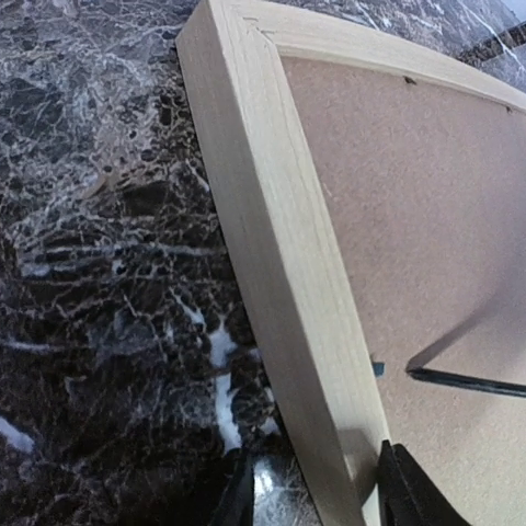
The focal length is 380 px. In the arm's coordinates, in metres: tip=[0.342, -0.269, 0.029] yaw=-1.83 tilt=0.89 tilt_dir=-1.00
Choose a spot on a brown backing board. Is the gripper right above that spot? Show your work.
Brown backing board: at (442, 192)
Going straight down, the gripper lands at: (316, 463)
Error right in the image: about 0.071 m
Error up in the image: about 0.094 m
Image right, in the arm's axes = (cos(yaw), sin(yaw)) = (cos(-1.83), sin(-1.83)) = (-0.256, -0.967)
Image up, in the arm's axes = (-sin(yaw), cos(yaw)) = (0.967, -0.256)
Move = error right * image right + error up * image up = 0.071 * (-0.256, -0.967) + 0.094 * (0.967, -0.256) = (0.073, -0.093) m
New position = tip + move = (0.342, -0.269) + (0.073, -0.093) = (0.415, -0.362) m
Distance to move = sqrt(0.073^2 + (-0.093)^2) = 0.118 m
Lined up (within 0.02 m)? 0.118 >= 0.02, so no
